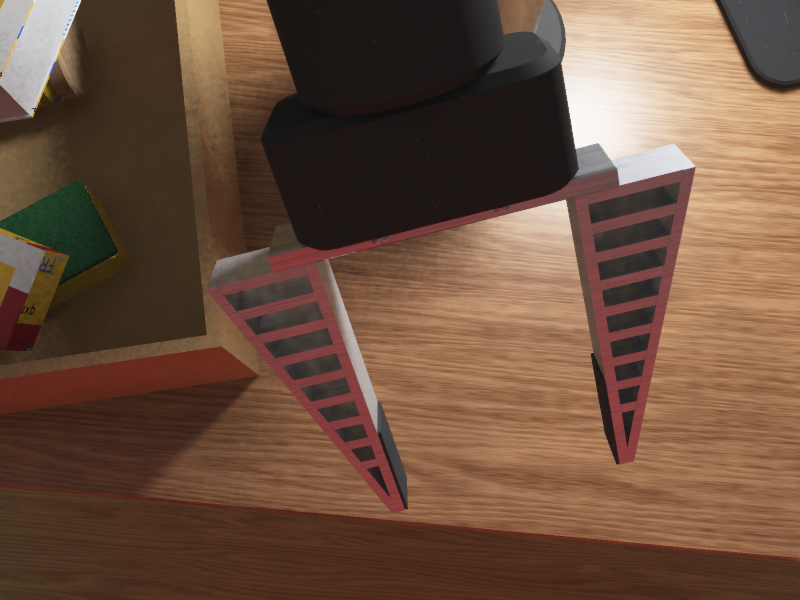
the spot at pixel <417, 210> or the spot at pixel <383, 525> farther away ... spot at pixel <383, 525>
which farther the spot at pixel <739, 584> or the spot at pixel <199, 325> ... spot at pixel <739, 584>
the spot at pixel <646, 343> depth (cm) ... 25.0
